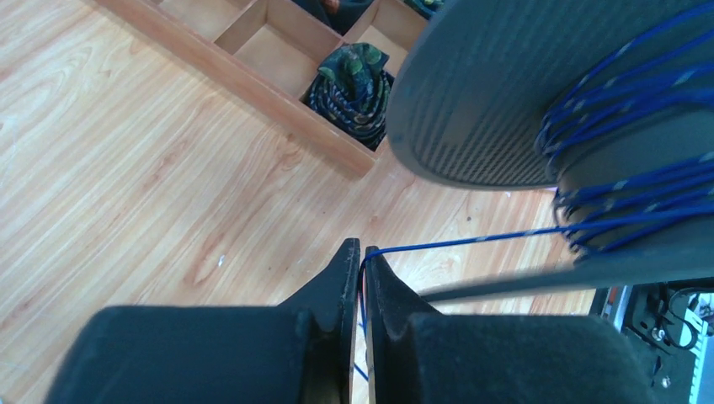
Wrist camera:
Input: If I flick the dark perforated spool seen at x=502, y=52 sideways toward whichever left-or-right border of the image is closest, does it go right or left? Return JSON.
Output: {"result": "right"}
Input: In which direction, left or right, would the dark perforated spool seen at x=502, y=52 travel across the frame if it were taken away from the middle? Return JSON.
Output: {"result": "right"}
